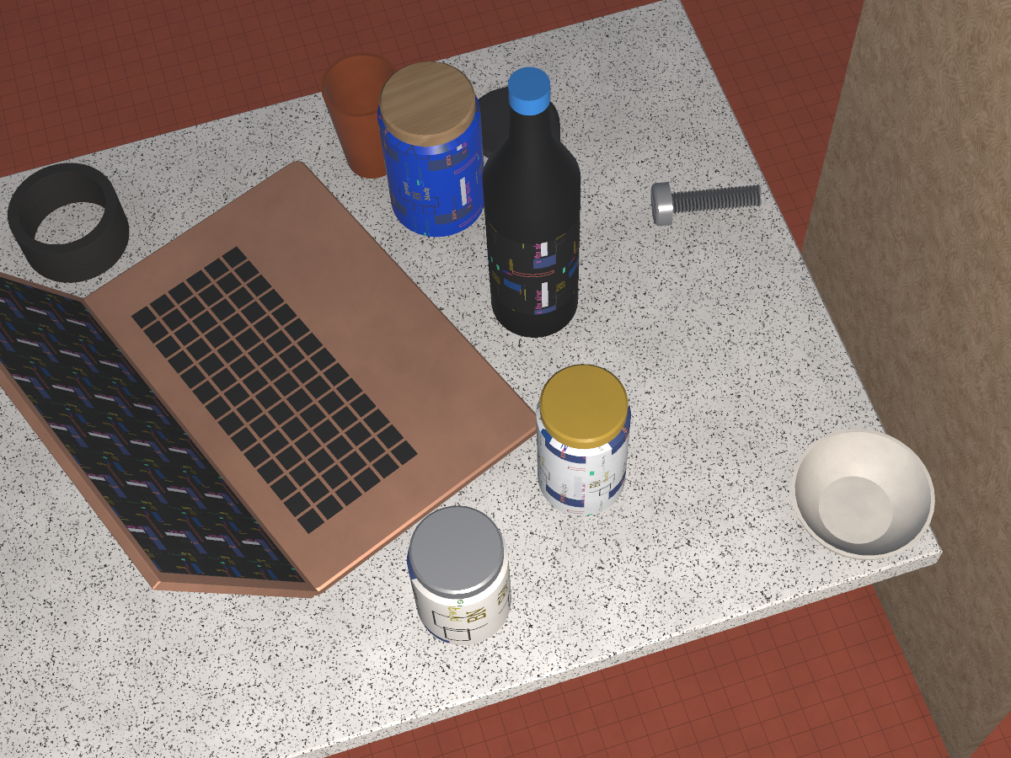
Query: How far is the jar near (432, 148) to the cup near (357, 95)? Give it in feet.
Result: 0.5 ft
Query: Report the depth difference of the jar near (432, 148) with respect to the spot at pixel (149, 527). Give it in feet.
Result: 0.6 ft
Query: Taking depth into account, what's the distance between the spot at pixel (467, 161) and the bolt near (699, 200)? Give it in feet.
Result: 0.7 ft
Query: Using depth, how far is the spot at pixel (470, 126) from the spot at pixel (228, 86)? Give it in feet.
Result: 4.7 ft
Query: What is the Euclidean distance between the spot at pixel (264, 474) and the spot at pixel (149, 527)? Give it in feet.
Result: 0.7 ft
Query: In this picture, how far from the camera is the bolt near (699, 200)? Give it in feet.
Result: 4.7 ft
